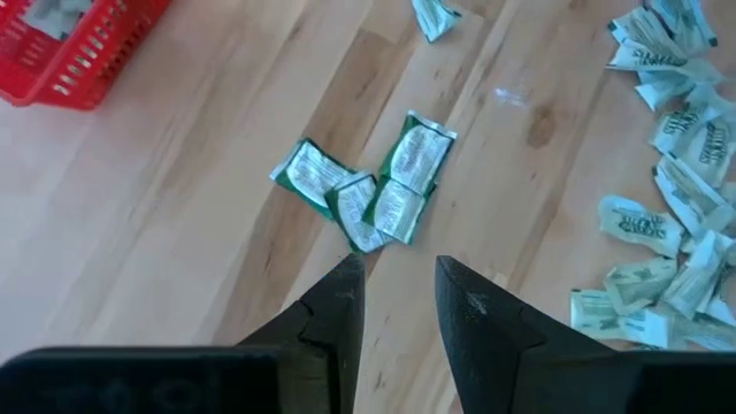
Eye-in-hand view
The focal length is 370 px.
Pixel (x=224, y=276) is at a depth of 10 inches.
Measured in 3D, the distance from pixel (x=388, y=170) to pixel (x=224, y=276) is 5 inches.
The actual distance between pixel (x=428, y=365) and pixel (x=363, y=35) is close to 9 inches.
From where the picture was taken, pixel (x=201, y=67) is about 10 inches away.
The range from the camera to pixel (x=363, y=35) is 11 inches.
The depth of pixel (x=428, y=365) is 10 inches.
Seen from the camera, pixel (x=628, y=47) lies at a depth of 11 inches.
